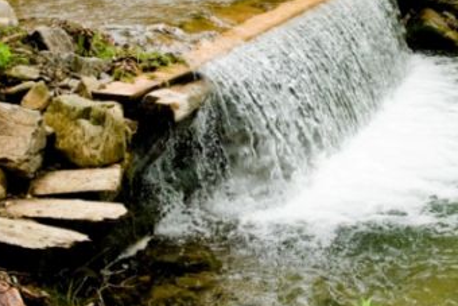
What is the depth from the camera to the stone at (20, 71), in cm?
533.2
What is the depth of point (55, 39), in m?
6.00
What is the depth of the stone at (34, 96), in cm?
508.2
